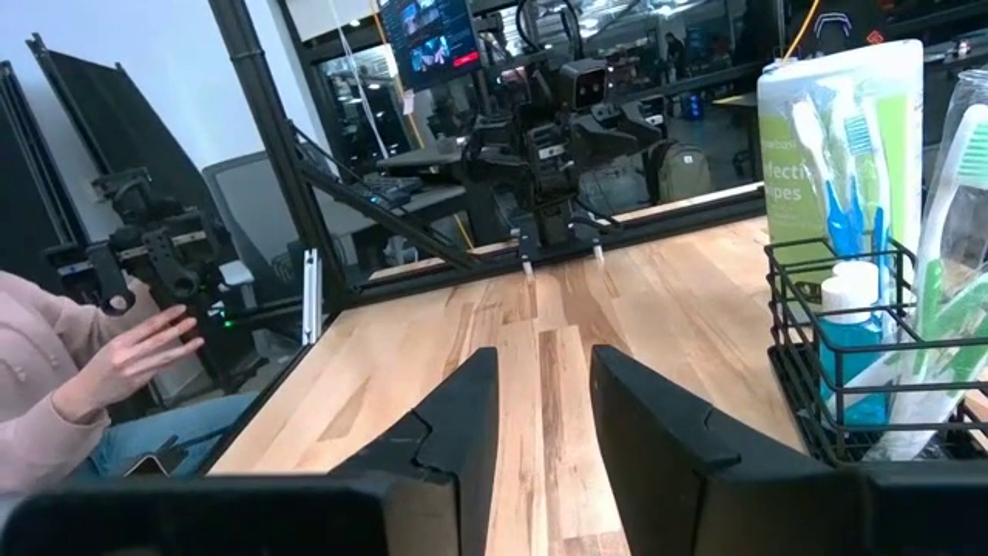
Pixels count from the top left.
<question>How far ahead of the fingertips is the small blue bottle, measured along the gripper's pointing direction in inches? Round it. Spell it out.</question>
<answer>six inches</answer>
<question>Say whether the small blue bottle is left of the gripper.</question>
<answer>no</answer>
